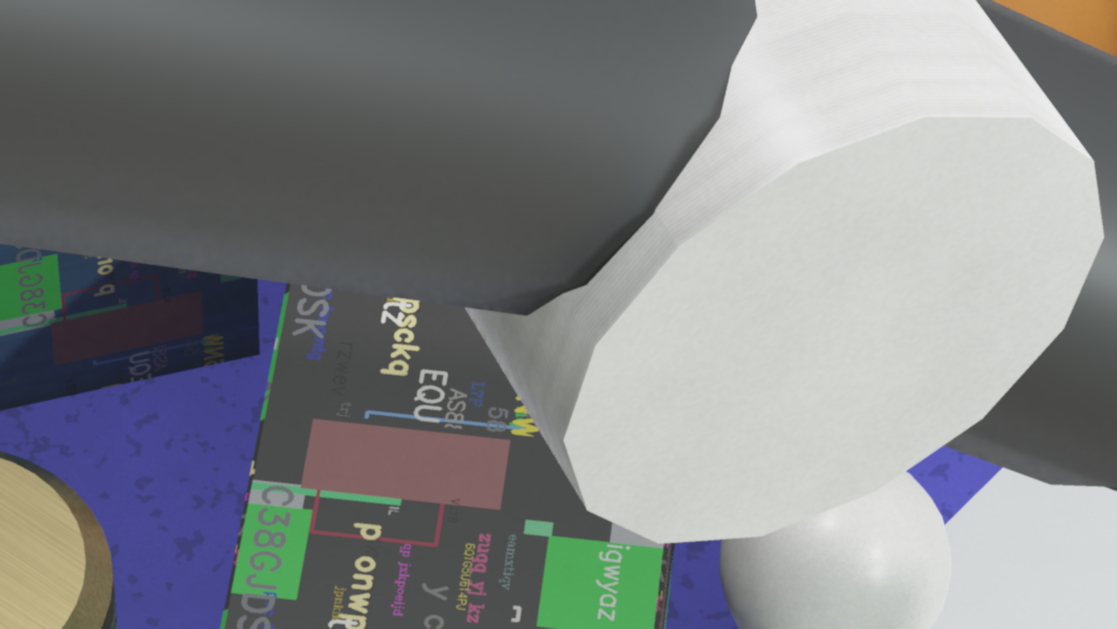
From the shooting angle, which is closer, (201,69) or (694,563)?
(201,69)

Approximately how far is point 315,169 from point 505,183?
2.8 centimetres

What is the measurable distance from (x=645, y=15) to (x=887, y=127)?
28 millimetres

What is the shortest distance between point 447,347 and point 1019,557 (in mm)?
135

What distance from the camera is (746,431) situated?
1.550 feet

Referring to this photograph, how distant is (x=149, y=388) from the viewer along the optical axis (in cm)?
87.4

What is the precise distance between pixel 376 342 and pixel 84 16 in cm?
41.9

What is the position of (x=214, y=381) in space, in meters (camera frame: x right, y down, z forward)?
(-0.068, 0.013, 0.876)

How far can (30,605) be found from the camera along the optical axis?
26.67 inches

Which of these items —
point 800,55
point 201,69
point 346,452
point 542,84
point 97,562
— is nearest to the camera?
point 201,69

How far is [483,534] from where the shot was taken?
2.493 feet

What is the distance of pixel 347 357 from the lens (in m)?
0.78

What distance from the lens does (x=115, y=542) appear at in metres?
0.85

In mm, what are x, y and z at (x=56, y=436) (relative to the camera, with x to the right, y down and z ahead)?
(-97, 24, 866)

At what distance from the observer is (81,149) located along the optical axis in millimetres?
378

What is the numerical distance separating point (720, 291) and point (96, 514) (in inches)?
16.50

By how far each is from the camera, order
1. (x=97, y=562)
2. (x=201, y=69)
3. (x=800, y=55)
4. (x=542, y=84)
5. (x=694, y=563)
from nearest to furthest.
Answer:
(x=201, y=69), (x=542, y=84), (x=800, y=55), (x=97, y=562), (x=694, y=563)

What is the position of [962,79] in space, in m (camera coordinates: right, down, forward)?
(0.041, -0.024, 0.453)

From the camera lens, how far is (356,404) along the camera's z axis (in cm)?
77.7

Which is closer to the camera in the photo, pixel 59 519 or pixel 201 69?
pixel 201 69

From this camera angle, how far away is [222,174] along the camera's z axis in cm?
39.3

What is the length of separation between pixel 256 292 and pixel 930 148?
0.43 meters
